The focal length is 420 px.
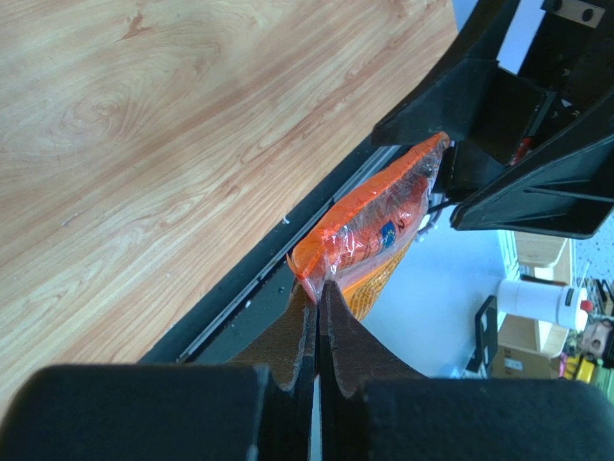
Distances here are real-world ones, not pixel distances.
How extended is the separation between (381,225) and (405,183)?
0.088 feet

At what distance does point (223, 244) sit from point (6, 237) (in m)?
0.160

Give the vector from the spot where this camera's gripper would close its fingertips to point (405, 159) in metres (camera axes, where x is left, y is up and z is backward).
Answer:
(-0.040, 0.052, -0.036)

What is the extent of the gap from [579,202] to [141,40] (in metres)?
0.304

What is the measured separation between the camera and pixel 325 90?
1.472 feet

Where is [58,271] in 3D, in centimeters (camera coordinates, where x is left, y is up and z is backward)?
(16.5, -2.8, -28.0)

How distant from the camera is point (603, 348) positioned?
11.718ft

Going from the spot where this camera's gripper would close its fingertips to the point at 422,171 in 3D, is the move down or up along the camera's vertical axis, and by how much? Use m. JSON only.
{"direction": "up", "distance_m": 0.047}

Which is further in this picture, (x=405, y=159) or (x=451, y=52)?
(x=451, y=52)

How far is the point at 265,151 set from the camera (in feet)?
1.305

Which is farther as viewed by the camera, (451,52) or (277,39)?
(277,39)

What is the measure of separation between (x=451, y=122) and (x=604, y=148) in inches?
3.66

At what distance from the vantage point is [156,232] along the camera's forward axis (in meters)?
0.328

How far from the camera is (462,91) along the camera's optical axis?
24.9 centimetres

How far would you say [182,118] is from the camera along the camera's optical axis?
0.333 m

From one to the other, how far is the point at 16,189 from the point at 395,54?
0.452 m

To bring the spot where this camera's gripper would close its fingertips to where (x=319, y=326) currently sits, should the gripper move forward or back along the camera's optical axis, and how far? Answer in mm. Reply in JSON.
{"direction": "back", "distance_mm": 50}

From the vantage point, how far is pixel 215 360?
0.379 m

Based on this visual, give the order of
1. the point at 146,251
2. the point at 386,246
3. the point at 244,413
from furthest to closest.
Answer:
the point at 146,251 > the point at 386,246 > the point at 244,413

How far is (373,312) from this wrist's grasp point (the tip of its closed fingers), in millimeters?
421

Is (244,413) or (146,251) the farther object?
(146,251)

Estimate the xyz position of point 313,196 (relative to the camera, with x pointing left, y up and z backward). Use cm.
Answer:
(-0.8, 3.7, -45.7)

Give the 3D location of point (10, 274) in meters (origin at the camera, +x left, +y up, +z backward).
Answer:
(0.184, -0.027, -0.261)

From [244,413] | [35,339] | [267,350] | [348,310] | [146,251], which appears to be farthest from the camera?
[146,251]

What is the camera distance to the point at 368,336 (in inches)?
3.57

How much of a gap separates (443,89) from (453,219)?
9.3cm

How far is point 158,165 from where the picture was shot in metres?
0.324
